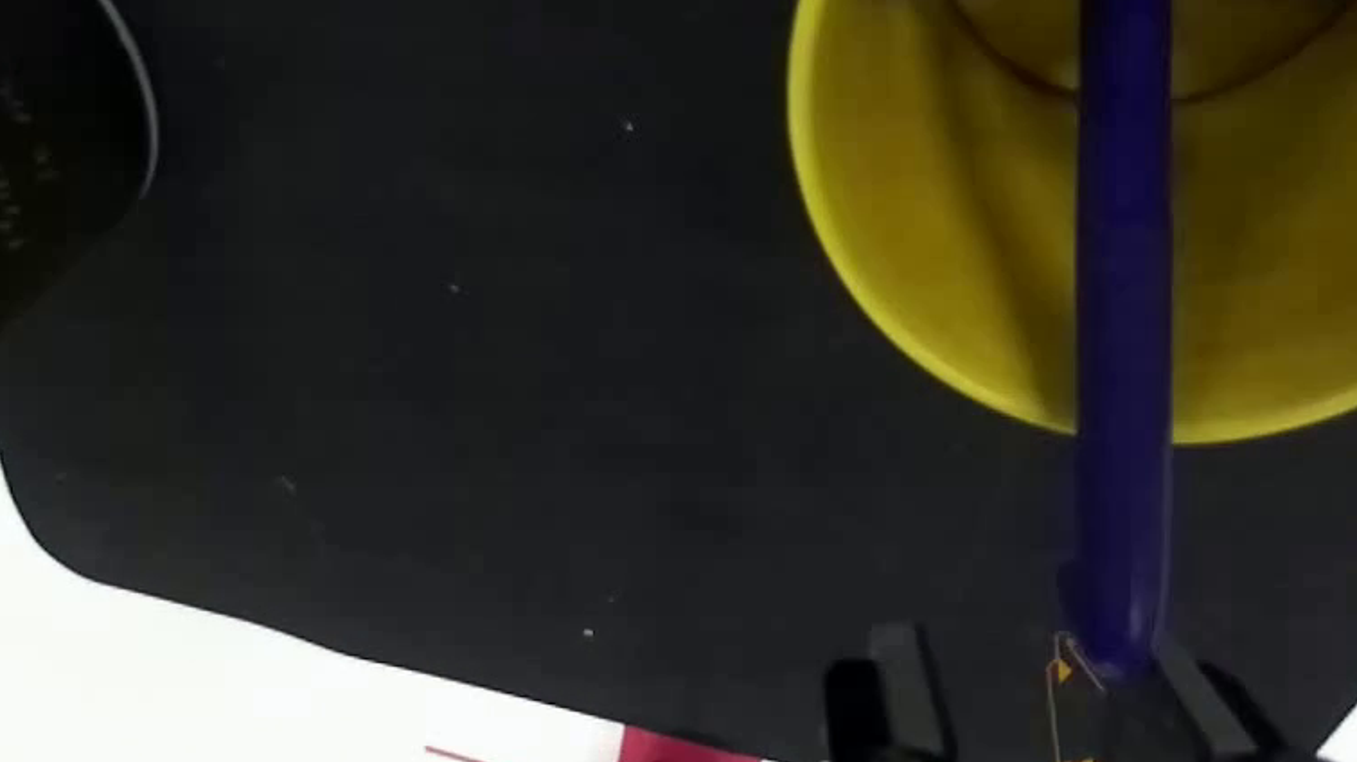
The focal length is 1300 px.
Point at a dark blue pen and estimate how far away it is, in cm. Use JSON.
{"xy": [1122, 306], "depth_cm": 14.0}
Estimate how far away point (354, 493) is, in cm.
34.1
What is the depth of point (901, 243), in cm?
15.1
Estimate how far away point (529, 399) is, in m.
0.307
